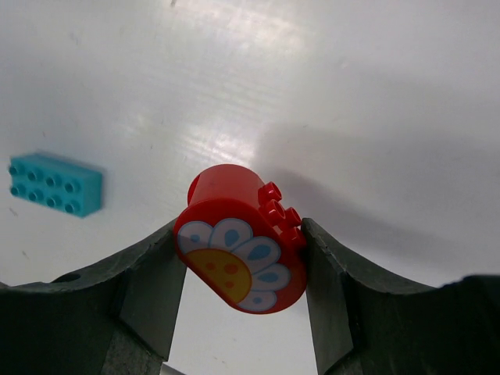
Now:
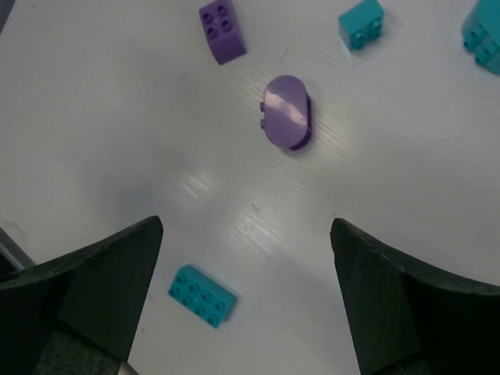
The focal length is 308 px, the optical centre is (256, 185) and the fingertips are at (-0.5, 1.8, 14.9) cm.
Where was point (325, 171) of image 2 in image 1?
out of view
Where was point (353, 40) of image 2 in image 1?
out of view
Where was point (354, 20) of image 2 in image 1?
out of view
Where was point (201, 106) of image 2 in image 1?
out of view
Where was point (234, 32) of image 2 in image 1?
out of view
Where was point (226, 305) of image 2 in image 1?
[82, 185]
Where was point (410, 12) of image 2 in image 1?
out of view
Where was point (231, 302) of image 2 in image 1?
[96, 181]
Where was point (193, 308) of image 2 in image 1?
[44, 201]
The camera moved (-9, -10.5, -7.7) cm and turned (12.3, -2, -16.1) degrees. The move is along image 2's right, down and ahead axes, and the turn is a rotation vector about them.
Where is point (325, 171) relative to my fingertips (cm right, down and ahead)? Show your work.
In image 1: out of view, so can't triangulate
Depth ~ 28.6 cm
Right of the camera = (x - centre x) * depth / focal length = (325 - 256) * 28.6 / 308 = 6.4 cm
Down from the camera = (y - centre y) * depth / focal length = (171 - 185) * 28.6 / 308 = -1.3 cm
Offset = (right, down, depth) - fingertips = (6.4, -1.3, 28.6) - (-0.5, 1.8, 14.9) = (6.9, -3.1, 13.7) cm
Is that point where the fingertips would close? no
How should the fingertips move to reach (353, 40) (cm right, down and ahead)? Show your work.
In image 1: out of view, so can't triangulate
Depth ~ 25.8 cm
Right of the camera ~ 8.2 cm
Down from the camera ~ -12.3 cm
Offset = (right, down, depth) - fingertips = (8.2, -12.3, 25.8) - (-0.5, 1.8, 14.9) = (8.7, -14.1, 10.9) cm
Is that point where the fingertips would close? no
